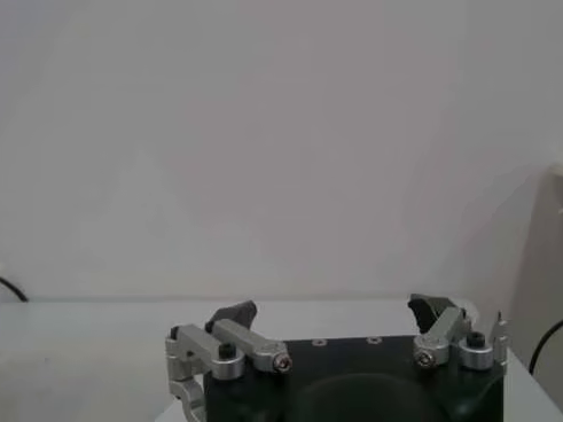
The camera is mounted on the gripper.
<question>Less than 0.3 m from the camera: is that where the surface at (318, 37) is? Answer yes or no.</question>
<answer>no</answer>
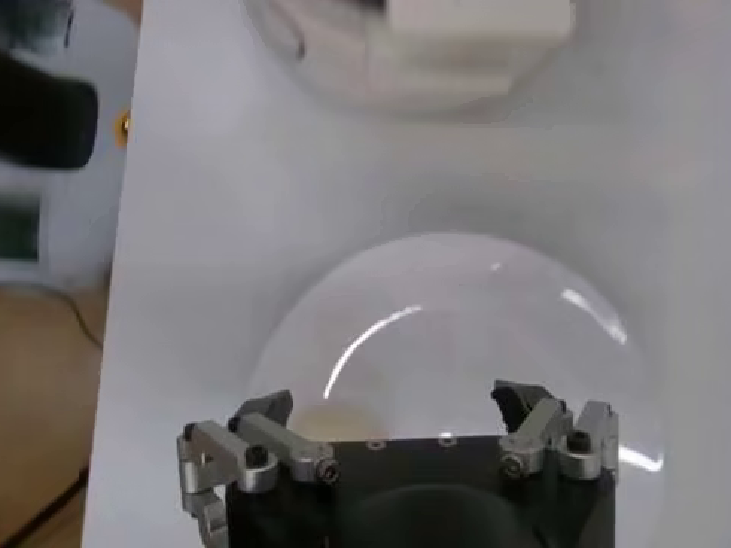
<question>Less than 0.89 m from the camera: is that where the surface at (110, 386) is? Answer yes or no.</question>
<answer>yes</answer>
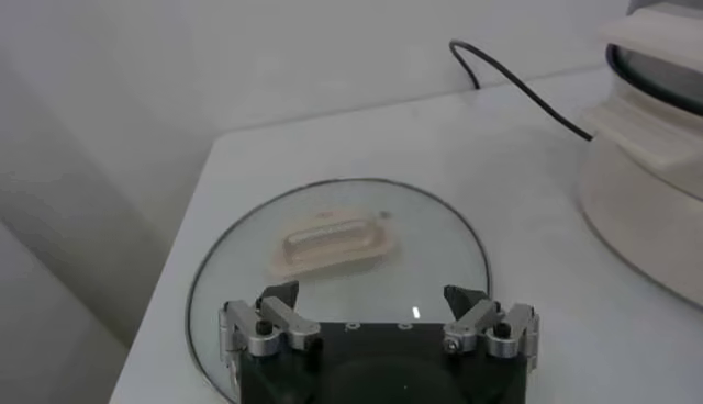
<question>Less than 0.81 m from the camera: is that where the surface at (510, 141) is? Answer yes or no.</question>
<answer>yes</answer>
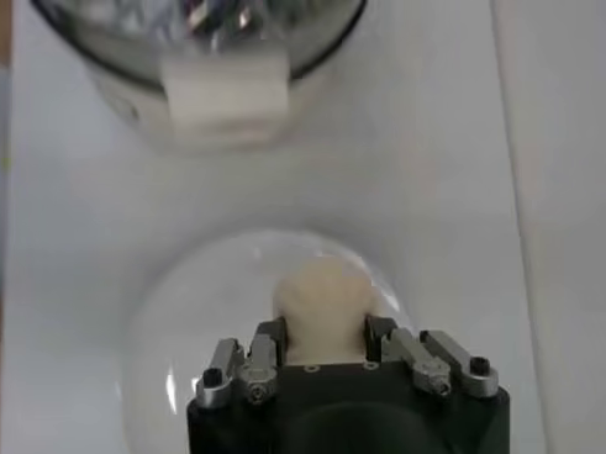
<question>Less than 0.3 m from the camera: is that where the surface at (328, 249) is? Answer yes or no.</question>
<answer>no</answer>
